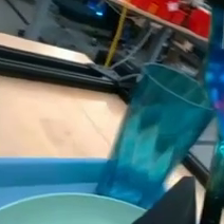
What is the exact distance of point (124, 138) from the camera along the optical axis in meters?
0.352

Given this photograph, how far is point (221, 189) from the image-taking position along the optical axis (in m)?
0.091

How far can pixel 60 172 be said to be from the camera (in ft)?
1.256

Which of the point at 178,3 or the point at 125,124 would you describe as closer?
the point at 125,124

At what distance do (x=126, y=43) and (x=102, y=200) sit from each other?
140.19 inches

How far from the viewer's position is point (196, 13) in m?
2.814

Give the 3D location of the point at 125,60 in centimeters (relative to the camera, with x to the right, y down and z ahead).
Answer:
(13.3, -46.6, 319.8)

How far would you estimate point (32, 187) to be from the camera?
0.364 meters

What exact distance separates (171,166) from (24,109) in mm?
236

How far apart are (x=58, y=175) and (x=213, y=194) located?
0.306m

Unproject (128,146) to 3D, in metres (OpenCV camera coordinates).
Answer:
(0.017, 0.035, 0.348)

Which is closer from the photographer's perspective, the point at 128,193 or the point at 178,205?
the point at 178,205

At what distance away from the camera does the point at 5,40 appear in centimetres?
67.5

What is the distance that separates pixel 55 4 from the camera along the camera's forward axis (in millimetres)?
2933

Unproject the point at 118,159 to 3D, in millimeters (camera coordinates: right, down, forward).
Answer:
(8, 49, 358)

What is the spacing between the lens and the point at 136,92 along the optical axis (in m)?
0.333

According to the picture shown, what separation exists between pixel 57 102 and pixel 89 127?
6.6 centimetres

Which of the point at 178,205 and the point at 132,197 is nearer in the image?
the point at 178,205

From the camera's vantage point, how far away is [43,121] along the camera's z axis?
1.602ft

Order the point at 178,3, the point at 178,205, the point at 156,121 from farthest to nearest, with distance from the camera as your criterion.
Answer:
1. the point at 178,3
2. the point at 156,121
3. the point at 178,205

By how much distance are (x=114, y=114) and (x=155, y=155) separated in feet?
0.879

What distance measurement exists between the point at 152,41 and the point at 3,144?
3.040 meters

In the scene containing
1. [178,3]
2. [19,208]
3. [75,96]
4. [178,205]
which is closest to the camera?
[178,205]
